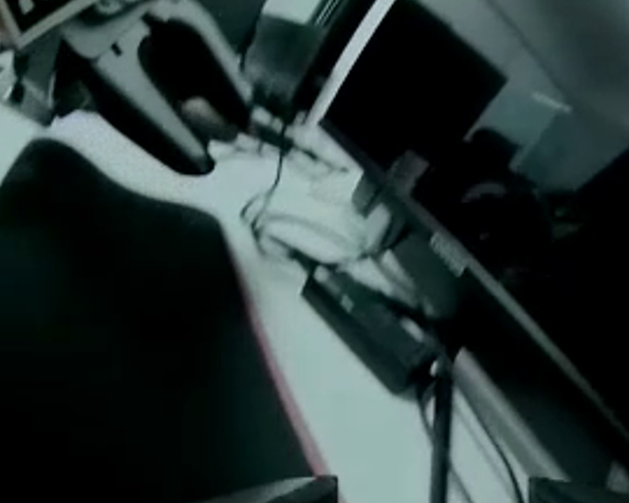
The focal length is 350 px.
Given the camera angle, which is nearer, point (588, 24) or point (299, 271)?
point (588, 24)

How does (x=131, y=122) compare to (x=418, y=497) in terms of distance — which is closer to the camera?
(x=418, y=497)

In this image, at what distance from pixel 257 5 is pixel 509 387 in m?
0.957

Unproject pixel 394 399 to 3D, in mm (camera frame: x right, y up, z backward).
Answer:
(60, -117, -258)

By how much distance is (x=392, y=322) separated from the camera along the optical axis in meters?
0.300

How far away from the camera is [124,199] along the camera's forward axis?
0.340 metres

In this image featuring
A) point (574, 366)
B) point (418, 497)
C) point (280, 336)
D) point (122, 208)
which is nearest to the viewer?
point (574, 366)

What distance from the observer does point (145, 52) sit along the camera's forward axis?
234 millimetres

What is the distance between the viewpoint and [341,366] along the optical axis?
272 millimetres

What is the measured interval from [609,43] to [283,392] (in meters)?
0.327

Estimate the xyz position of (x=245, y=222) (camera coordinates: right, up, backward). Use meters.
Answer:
(-0.076, 0.033, -0.407)

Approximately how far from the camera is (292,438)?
193mm

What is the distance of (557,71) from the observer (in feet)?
0.681

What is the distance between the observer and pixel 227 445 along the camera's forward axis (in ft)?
0.575

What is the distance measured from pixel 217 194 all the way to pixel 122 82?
241 millimetres

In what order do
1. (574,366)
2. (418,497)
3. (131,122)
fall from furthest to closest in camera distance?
1. (131,122)
2. (418,497)
3. (574,366)

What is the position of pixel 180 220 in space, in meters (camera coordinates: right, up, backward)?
(-0.129, 0.032, -0.351)

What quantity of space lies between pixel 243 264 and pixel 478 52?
0.285 metres

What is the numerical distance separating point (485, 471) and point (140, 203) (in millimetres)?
386

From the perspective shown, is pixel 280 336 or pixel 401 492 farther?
pixel 280 336

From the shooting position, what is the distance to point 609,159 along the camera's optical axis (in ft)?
0.542

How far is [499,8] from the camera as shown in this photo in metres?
0.267

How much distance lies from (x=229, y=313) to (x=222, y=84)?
0.164 metres
